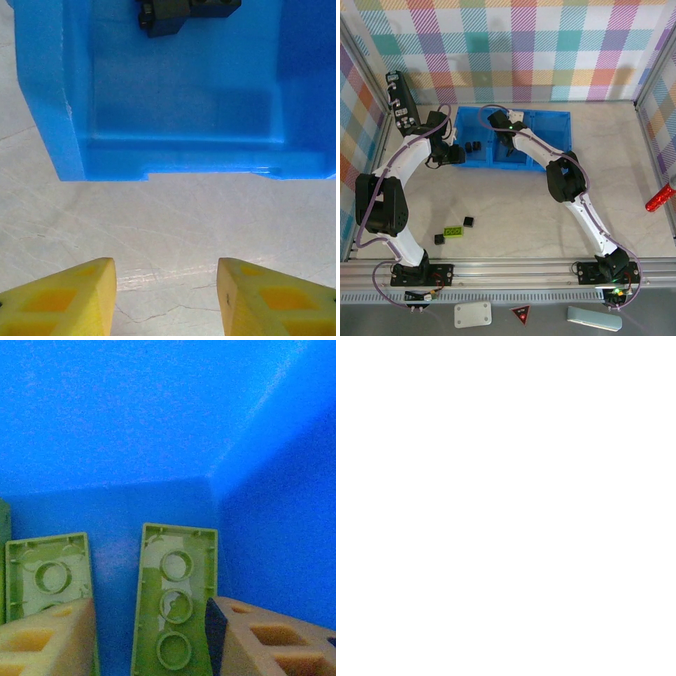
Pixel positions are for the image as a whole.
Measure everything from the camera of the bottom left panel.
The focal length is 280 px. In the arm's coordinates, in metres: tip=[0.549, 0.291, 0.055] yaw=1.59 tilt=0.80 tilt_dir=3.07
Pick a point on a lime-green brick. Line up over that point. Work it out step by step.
Lime-green brick: pixel (175, 606)
Where the gripper would land: (146, 611)
Gap right in the picture: about 0.012 m
Gap up in the picture: about 0.002 m
Picture right, in the arm's axes = (cos(yaw), sin(yaw)) = (cos(1.59), sin(1.59)) = (-0.019, 1.000)
Picture up, in the arm's axes = (-sin(yaw), cos(yaw)) = (-1.000, -0.019)
Move = gap right * picture right + gap up * picture up = 0.012 * (-0.019, 1.000) + 0.002 * (-1.000, -0.019) = (-0.002, 0.012) m
New position = tip + move = (0.549, 0.291) + (-0.002, 0.012) = (0.547, 0.303) m
Length of the move = sqrt((-0.002)^2 + 0.012^2) = 0.012 m
Lined up before the move (within 0.02 m)? 0.012 < 0.02, so yes
